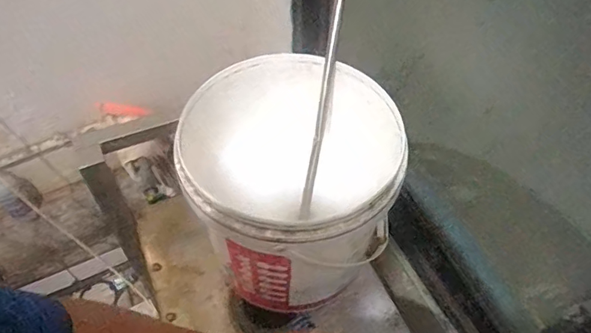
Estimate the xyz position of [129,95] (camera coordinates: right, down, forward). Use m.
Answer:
(-0.392, -0.168, 1.120)

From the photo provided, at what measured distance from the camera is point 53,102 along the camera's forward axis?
3.437 feet

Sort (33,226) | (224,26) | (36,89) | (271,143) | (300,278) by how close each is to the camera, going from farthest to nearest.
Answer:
(33,226), (224,26), (36,89), (271,143), (300,278)

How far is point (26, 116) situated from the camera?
103.8 cm

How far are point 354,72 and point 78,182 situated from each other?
2.820 ft

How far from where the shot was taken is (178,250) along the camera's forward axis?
2.765 ft

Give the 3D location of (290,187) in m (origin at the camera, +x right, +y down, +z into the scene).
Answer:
(-0.007, 0.035, 0.773)

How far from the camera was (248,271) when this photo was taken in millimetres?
683

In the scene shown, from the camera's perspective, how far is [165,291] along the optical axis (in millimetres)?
800

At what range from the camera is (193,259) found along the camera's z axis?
2.720 ft

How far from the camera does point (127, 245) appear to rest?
1.46m

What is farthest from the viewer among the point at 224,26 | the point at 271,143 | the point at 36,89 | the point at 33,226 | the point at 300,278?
the point at 33,226

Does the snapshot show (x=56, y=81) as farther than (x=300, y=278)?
Yes

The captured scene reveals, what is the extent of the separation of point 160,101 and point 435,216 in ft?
2.34

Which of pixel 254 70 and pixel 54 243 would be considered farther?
pixel 54 243

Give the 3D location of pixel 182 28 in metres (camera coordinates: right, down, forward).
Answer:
(-0.262, -0.320, 1.101)

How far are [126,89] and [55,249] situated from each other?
0.55 m

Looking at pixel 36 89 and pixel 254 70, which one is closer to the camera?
pixel 254 70

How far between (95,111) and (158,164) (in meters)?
0.18

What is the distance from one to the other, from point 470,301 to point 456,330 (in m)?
0.06

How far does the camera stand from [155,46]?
1.10 metres

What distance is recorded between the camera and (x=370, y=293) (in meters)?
0.78

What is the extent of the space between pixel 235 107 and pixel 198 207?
20.4cm
